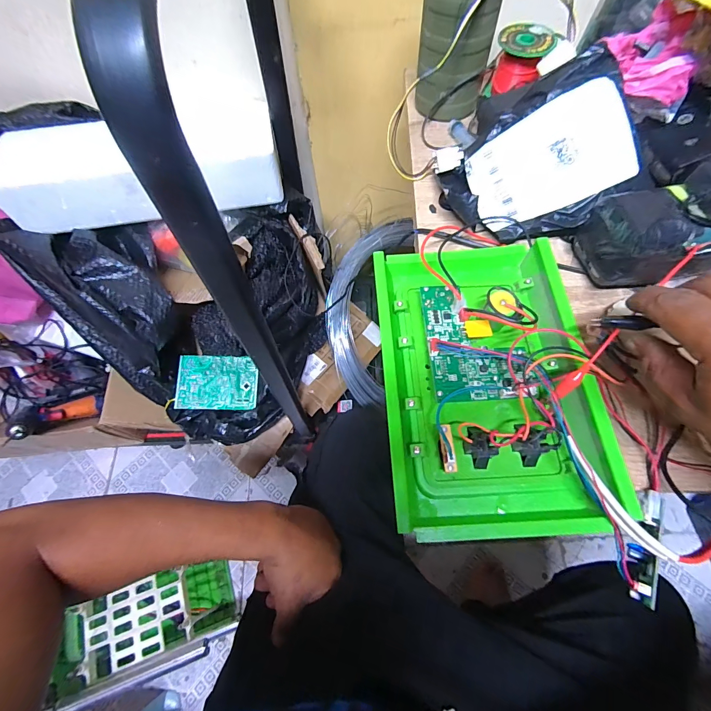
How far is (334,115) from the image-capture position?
685mm

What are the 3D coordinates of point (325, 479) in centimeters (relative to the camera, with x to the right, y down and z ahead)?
(-4.4, 17.8, 51.1)

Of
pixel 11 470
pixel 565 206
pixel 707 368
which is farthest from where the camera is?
pixel 11 470

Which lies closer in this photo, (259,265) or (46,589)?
(46,589)

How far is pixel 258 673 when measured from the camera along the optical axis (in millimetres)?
410

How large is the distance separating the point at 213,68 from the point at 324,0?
262mm

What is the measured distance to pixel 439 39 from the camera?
0.414 metres

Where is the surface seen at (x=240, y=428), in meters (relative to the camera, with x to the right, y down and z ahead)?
(-0.239, 0.152, 0.737)

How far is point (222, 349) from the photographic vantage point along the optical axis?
748mm

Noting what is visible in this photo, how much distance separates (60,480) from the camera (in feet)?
3.371

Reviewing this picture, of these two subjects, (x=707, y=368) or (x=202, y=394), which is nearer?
(x=707, y=368)

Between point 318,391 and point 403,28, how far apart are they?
0.698 metres

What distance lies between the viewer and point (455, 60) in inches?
16.19

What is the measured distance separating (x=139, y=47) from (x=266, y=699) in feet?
1.906

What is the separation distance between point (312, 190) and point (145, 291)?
432 millimetres

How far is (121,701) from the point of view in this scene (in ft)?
2.653

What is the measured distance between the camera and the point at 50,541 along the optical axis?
11.10 inches

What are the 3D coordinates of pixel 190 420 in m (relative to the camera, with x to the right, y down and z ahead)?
(-0.360, 0.141, 0.777)

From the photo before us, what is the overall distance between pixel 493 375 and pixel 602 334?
0.087m

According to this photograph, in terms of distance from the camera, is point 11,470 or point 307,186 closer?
point 307,186

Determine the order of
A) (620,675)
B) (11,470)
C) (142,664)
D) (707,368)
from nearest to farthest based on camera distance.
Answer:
(707,368) → (620,675) → (142,664) → (11,470)

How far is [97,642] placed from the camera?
0.710m

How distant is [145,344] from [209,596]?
0.651m
